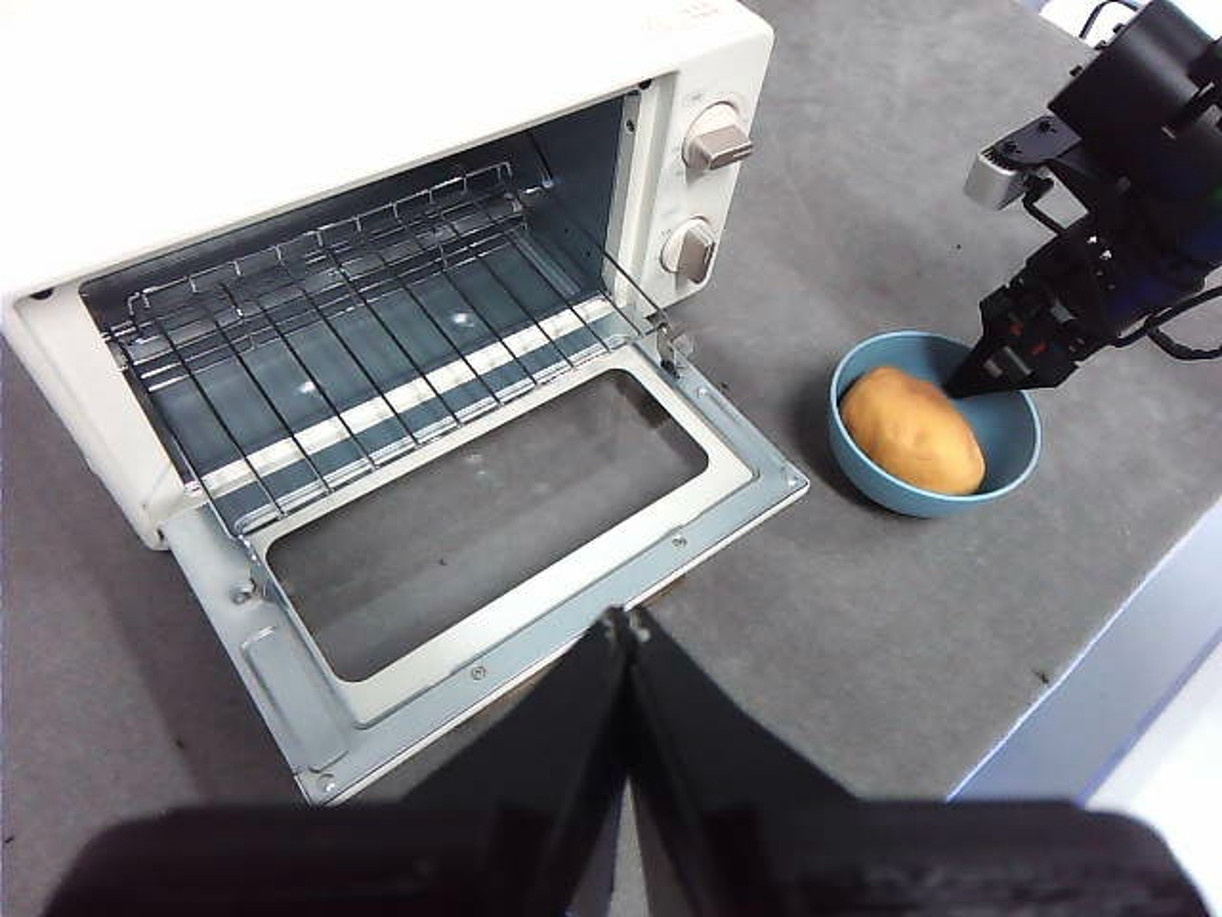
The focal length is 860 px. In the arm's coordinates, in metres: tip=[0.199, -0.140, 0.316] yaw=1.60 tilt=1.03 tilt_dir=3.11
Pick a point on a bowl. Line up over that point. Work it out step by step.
Bowl: at (854, 461)
Where the gripper would land: below the image
Gap right in the image ≈ 0.155 m
Gap up in the image ≈ 0.250 m
Image right, in the arm's axes = (cos(yaw), sin(yaw)) = (cos(1.60), sin(1.60)) = (-0.029, 1.000)
Image up, in the arm's axes = (-sin(yaw), cos(yaw)) = (-1.000, -0.029)
Move = gap right × image right + gap up × image up = 0.155 × (-0.029, 1.000) + 0.250 × (-1.000, -0.029) = (-0.254, 0.148) m
Goal = tip + move = (0.199, -0.140) + (-0.254, 0.148) = (-0.055, 0.008) m
Distance to move = √((-0.254)² + 0.148²) = 0.294 m
Lined up before moving (within 0.02 m)? 0.294 ≥ 0.02, so no
